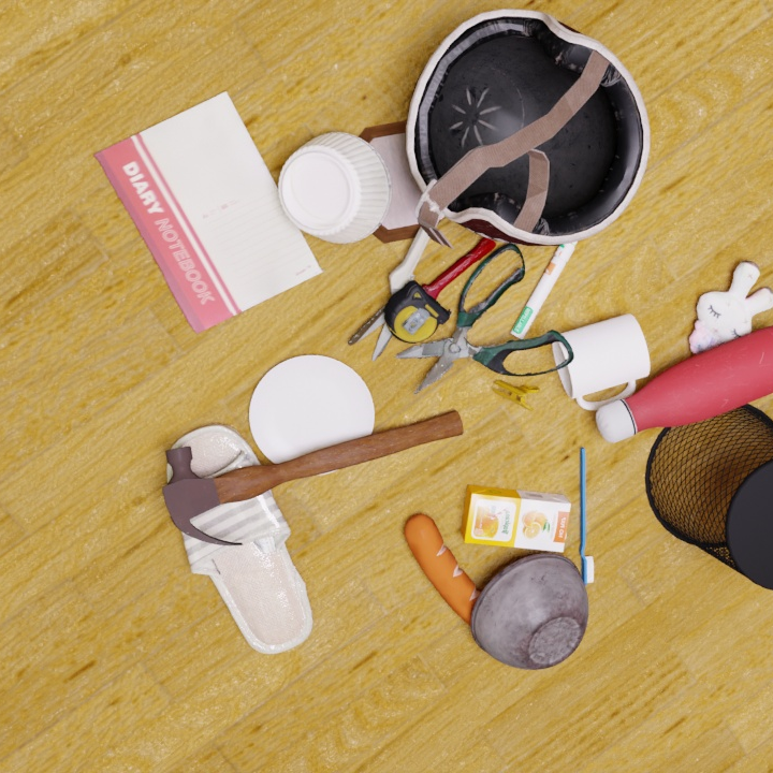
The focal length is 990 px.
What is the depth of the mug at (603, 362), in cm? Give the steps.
Opposite edges: (559, 377), (648, 350)
Real size across the view ~ 10.6 cm
Apparent size = sqrt((648 - 559)**2 + (377 - 350)**2) = 93 px
Distance from the camera = focal length * real size / apparent size = 990 * 10.6 / 93 = 112.8 cm
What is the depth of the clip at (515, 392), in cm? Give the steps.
Opposite edges: (495, 379), (535, 393)
Real size across the view ~ 4.7 cm
Apparent size = sqrt((535 - 495)**2 + (393 - 379)**2) = 42 px
Distance from the camera = focal length * real size / apparent size = 990 * 4.7 / 42 = 110.8 cm
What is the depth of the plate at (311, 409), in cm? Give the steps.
Opposite edges: (249, 428), (369, 390)
Real size across the view ~ 13.9 cm
Apparent size = sqrt((369 - 249)**2 + (428 - 390)**2) = 126 px
Distance from the camera = focal length * real size / apparent size = 990 * 13.9 / 126 = 109.2 cm
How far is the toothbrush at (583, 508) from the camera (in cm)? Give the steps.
Opposite edges: (579, 451), (589, 584)
Real size across the view ~ 15.8 cm
Apparent size = sqrt((589 - 579)**2 + (584 - 451)**2) = 133 px
Distance from the camera = focal length * real size / apparent size = 990 * 15.8 / 133 = 117.6 cm
